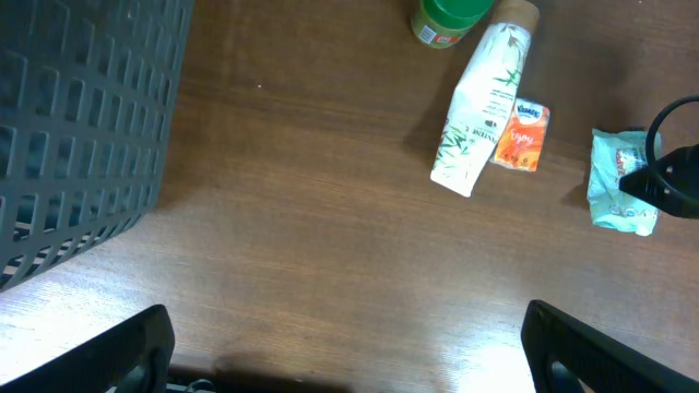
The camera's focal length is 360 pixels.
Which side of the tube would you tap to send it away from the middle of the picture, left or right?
Left
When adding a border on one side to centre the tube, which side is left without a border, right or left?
Left
